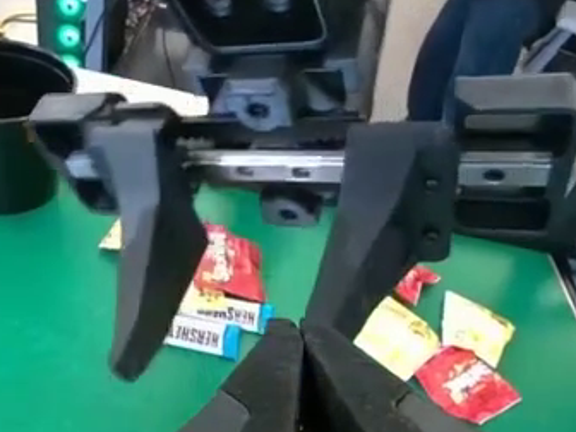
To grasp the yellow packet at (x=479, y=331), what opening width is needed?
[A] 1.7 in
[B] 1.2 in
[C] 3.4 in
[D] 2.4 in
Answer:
D
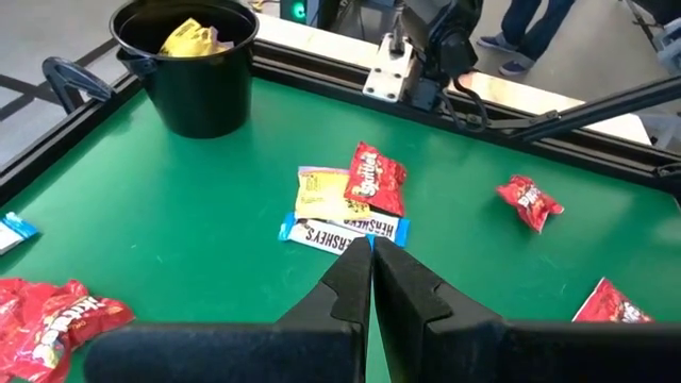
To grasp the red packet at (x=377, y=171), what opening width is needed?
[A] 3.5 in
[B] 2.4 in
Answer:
B
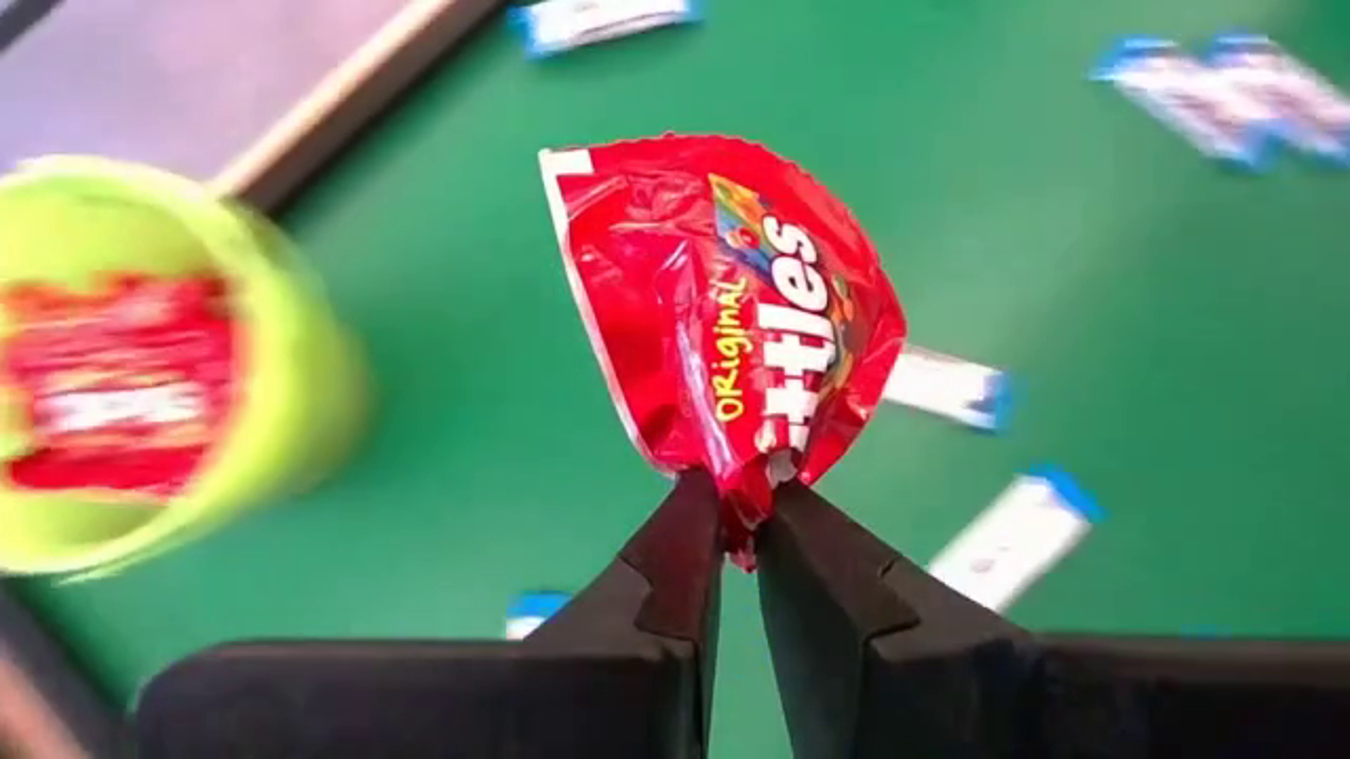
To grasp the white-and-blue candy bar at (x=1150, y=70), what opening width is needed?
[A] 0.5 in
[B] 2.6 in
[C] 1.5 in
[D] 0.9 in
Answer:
C
